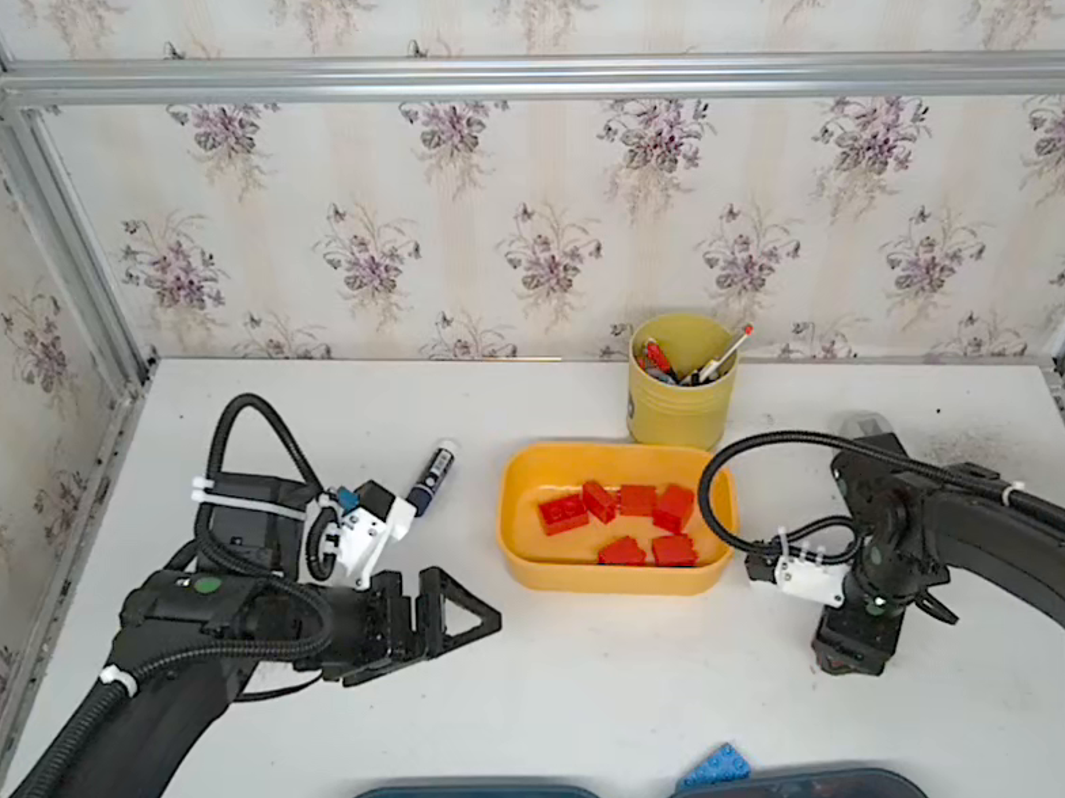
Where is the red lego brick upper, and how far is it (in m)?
(561, 516), 1.063 m
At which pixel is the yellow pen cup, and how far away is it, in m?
(681, 363), 1.108 m
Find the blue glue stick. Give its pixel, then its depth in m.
(440, 463), 1.113 m
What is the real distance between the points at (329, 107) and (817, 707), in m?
0.78
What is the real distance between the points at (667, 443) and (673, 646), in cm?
22.5
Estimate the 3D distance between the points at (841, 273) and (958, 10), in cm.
31.9
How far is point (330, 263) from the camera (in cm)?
116.9
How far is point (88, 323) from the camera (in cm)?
116.9
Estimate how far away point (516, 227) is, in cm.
114.8
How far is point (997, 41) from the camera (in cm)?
99.4
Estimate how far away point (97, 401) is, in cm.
120.6
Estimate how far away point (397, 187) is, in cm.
109.7
